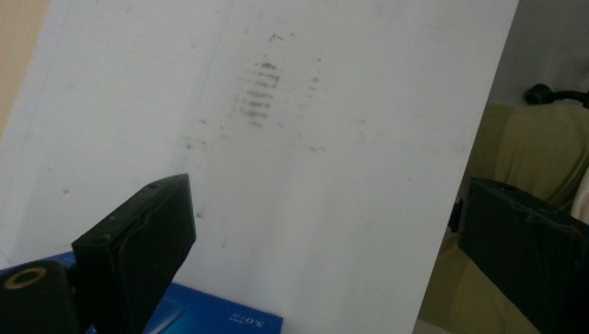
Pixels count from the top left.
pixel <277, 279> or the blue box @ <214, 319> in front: The blue box @ <214, 319>
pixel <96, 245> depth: 6 centimetres
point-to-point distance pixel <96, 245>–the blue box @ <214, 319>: 26 centimetres
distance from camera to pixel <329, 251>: 32 centimetres
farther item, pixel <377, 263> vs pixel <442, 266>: Pixel <442, 266>
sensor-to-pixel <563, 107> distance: 41 centimetres
